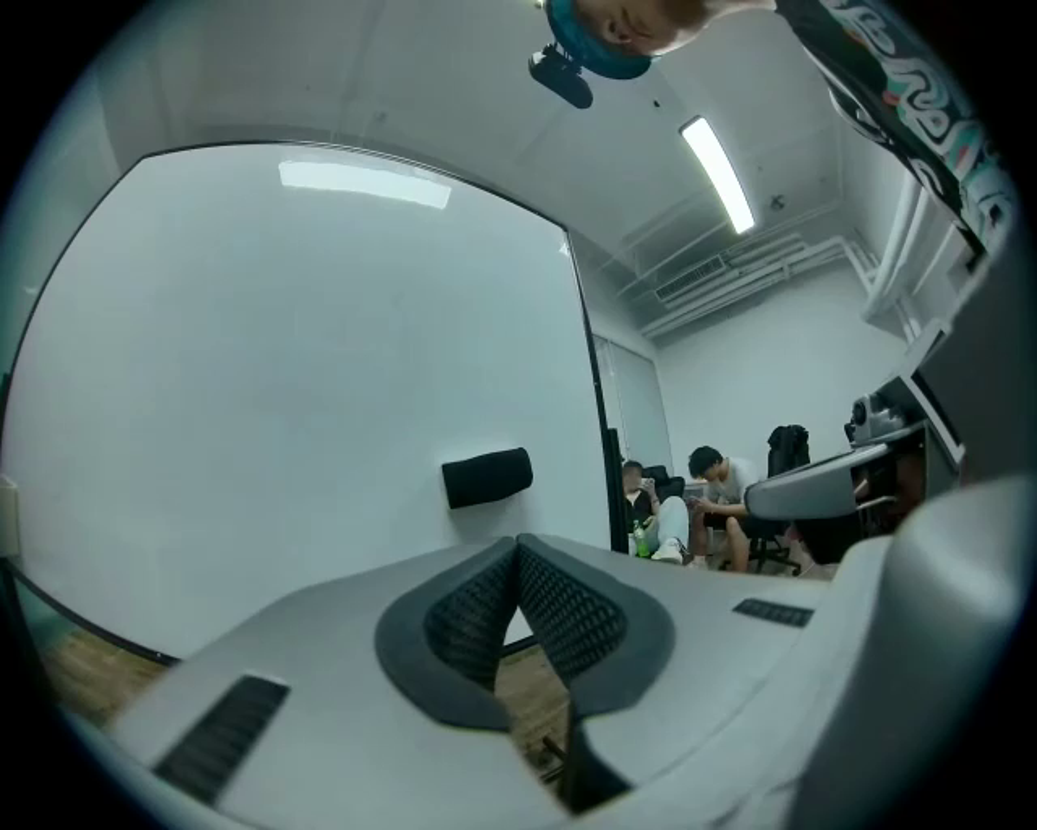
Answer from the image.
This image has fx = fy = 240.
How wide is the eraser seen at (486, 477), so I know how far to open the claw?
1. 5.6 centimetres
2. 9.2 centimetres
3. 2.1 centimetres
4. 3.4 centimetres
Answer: 1.
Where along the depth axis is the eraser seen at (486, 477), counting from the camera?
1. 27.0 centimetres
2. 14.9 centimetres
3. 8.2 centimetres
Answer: 1.
